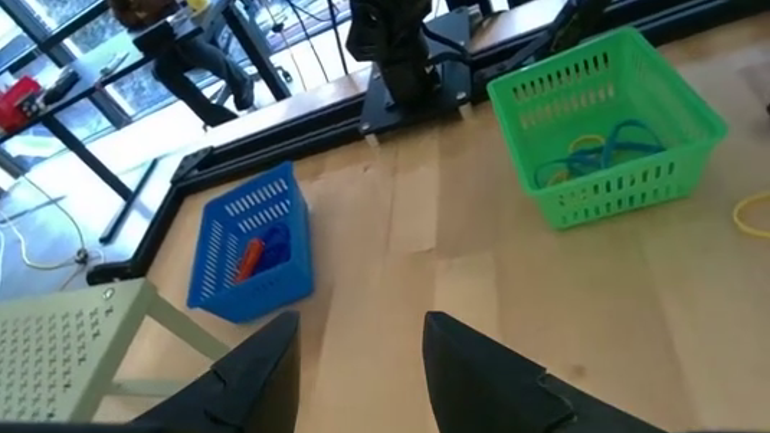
Operator: How would you describe where the green basket at (609,82) is, relative to the fingers, on all three gripper axes (metres)?
Robot: 0.235m to the right, 0.057m up and 0.319m forward
Operator: How far from the tips of my gripper is the blue basket at (264,203) (metres)?
Robot: 0.428m
